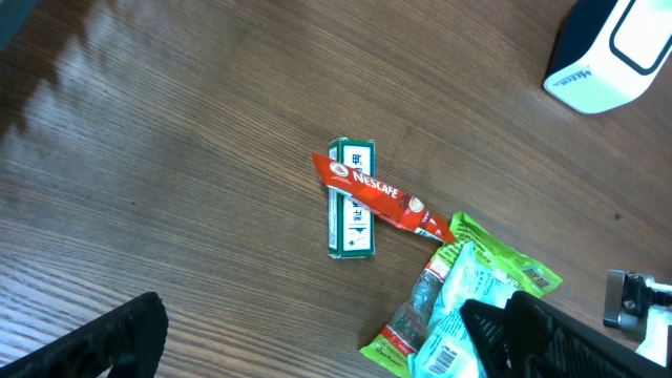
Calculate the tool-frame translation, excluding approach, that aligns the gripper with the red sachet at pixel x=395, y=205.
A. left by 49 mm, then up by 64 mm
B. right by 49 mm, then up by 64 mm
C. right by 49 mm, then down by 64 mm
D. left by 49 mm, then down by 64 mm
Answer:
C
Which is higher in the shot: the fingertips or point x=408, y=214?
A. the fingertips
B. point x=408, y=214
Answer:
B
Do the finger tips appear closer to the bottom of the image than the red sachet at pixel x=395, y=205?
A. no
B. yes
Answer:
B
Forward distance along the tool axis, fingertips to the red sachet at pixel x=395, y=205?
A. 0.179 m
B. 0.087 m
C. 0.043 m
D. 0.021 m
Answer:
A
